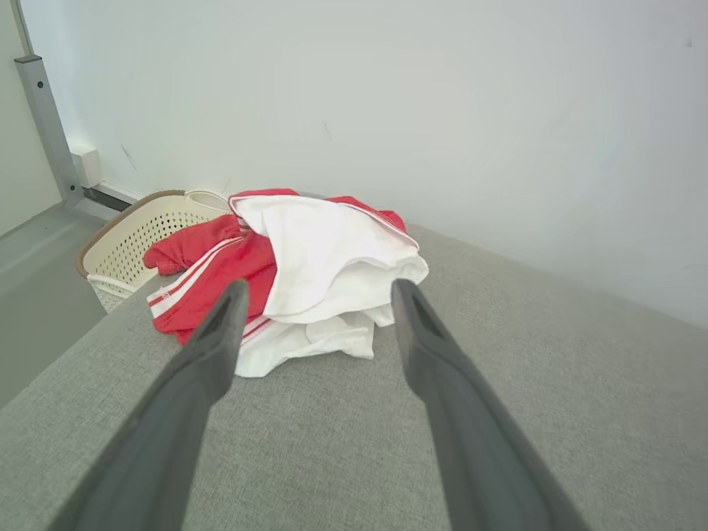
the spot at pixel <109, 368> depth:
24 centimeters
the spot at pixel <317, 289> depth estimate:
25 centimeters
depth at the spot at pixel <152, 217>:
71 centimeters
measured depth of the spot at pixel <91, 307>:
65 centimeters
